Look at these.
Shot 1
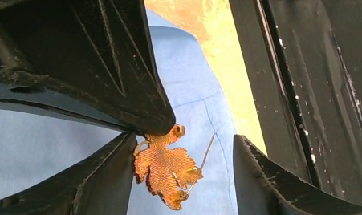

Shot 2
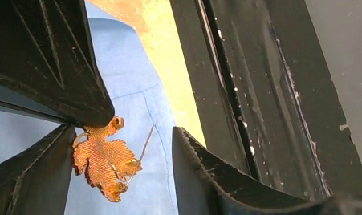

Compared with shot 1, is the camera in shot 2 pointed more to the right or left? Right
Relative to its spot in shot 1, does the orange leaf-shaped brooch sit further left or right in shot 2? Left
